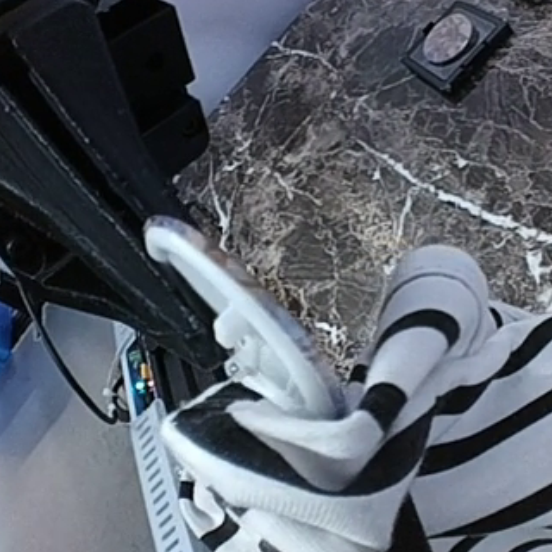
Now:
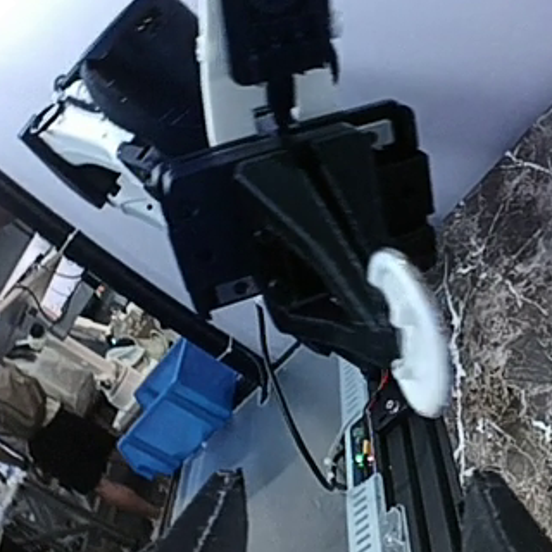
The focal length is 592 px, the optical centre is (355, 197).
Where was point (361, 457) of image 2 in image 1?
[141, 384]
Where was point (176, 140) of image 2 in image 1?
moved
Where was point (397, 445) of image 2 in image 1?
[175, 369]
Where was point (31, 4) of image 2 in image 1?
out of view
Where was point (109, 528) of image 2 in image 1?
out of view
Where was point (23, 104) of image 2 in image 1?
out of view
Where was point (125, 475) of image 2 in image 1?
out of view
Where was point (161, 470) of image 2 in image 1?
out of view
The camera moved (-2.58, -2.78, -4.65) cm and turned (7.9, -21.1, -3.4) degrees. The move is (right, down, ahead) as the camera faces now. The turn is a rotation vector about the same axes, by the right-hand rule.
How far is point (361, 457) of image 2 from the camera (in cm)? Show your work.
In image 1: (141, 384)
Lens distortion: too large to triangulate
Depth ≈ 54.1 cm
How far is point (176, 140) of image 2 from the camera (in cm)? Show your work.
In image 1: it moved, so can't triangulate
Depth ≈ 26.7 cm
